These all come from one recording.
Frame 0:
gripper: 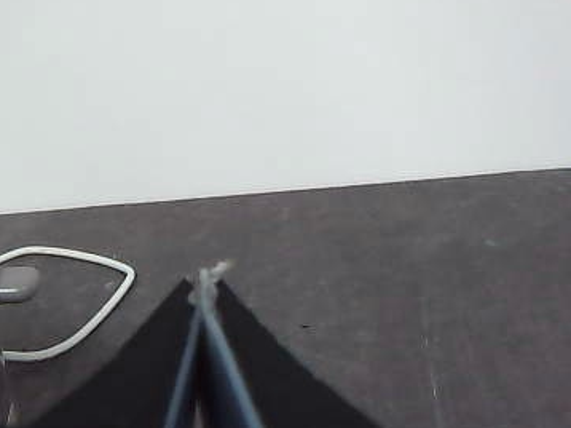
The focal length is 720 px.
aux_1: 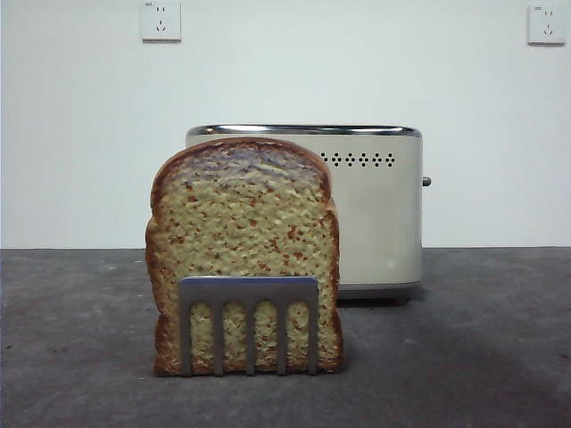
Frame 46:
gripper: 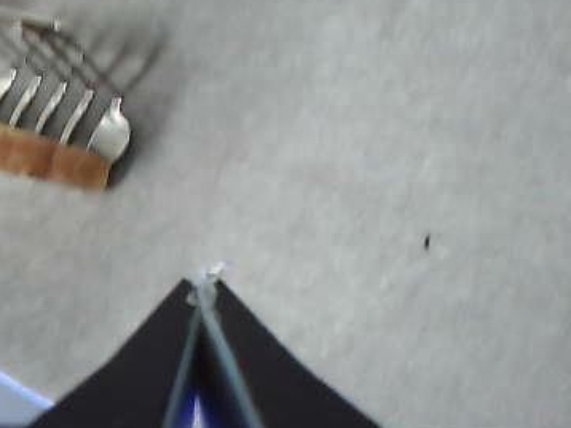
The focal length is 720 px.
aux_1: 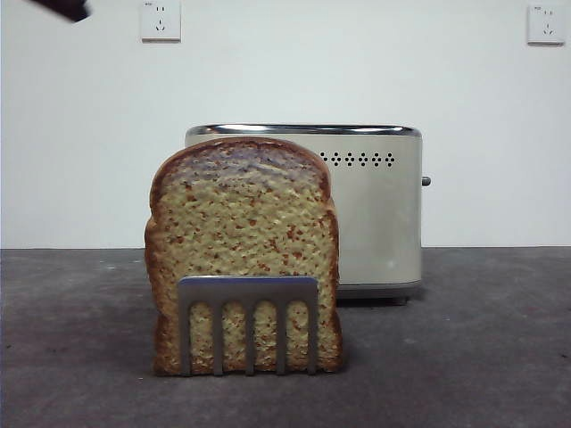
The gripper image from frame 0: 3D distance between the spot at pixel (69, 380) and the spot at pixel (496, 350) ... 314 mm
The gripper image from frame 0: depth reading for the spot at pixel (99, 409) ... 84 mm
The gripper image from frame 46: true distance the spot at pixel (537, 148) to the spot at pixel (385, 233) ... 71 mm
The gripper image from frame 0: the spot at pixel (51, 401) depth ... 513 mm
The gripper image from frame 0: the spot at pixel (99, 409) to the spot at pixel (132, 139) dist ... 734 mm
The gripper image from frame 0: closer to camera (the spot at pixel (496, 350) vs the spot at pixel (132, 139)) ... The spot at pixel (496, 350)
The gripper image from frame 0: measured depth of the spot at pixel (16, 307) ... 629 mm
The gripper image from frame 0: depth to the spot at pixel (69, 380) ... 534 mm
